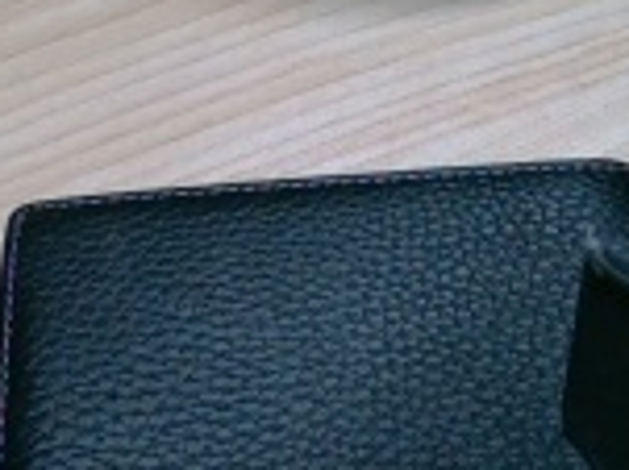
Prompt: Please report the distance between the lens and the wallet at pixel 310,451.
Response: Approx. 12.9 cm.

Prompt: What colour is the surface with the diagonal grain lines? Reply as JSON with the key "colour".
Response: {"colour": "light beige"}

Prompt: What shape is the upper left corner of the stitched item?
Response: It is a rounded corner.

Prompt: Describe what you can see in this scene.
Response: A dark item with a pebbled, leather-like texture and stitching along its edges fills the lower part of the view. It rests on a pale surface with wood-like grain lines running diagonally. A black shape intrudes at the right edge.

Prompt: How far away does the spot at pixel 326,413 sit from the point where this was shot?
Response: Approx. 13.4 cm.

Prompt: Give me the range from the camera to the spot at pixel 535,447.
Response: Approx. 13.6 cm.

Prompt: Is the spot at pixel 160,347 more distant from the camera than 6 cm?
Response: Yep.

